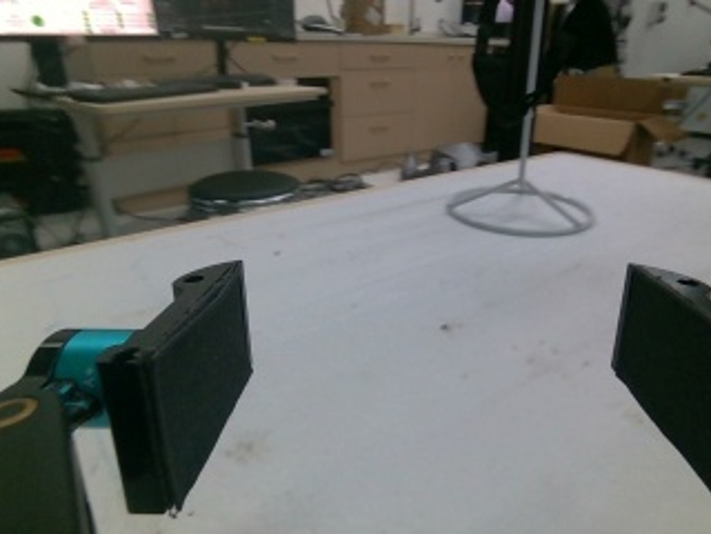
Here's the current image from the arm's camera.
From the camera, how far is the surface at (x=87, y=221)? No need to be exact.
From where the picture was taken, the surface at (x=87, y=221) is about 7 ft away.
Find the depth of the surface at (x=372, y=27). No need to be exact.
In this image, the depth of the surface at (x=372, y=27) is roughly 9 ft.
Can you tell how far the surface at (x=45, y=241) is from the camera? No need to be exact.
The surface at (x=45, y=241) is at a depth of 7 ft.
Depth order question: does the surface at (x=363, y=107) come after the surface at (x=618, y=205) going away from the camera? Return a boolean.
True
Would the surface at (x=476, y=486) be farther from the viewpoint than the surface at (x=14, y=352)? Return a boolean.
False
